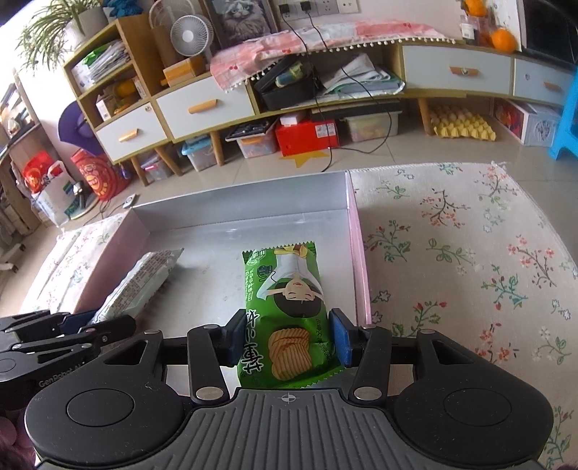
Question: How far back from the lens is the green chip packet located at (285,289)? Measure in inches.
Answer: The depth is 5.2 inches.

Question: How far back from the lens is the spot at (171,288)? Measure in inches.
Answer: The depth is 9.5 inches.

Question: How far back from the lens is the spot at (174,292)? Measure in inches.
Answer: The depth is 9.3 inches.

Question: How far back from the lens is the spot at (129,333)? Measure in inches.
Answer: The depth is 7.1 inches.

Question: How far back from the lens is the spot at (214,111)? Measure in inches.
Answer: The depth is 34.7 inches.

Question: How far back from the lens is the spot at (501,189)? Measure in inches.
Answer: The depth is 8.9 inches.

